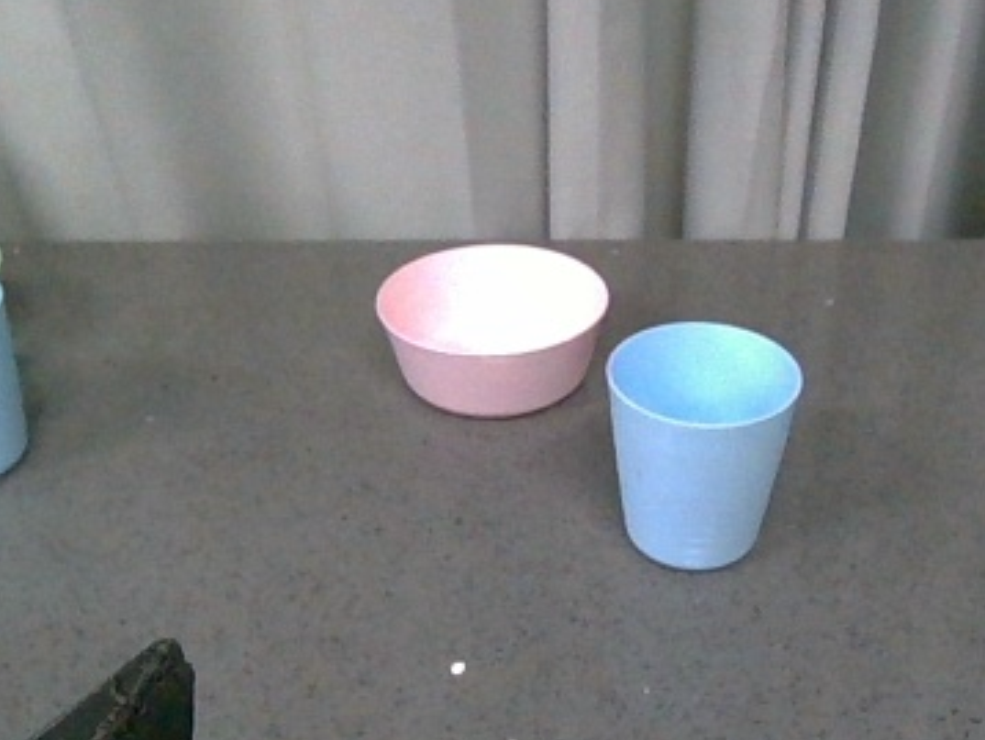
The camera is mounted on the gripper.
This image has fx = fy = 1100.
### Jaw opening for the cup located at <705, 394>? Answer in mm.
About 65 mm

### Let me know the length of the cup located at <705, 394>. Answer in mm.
About 105 mm

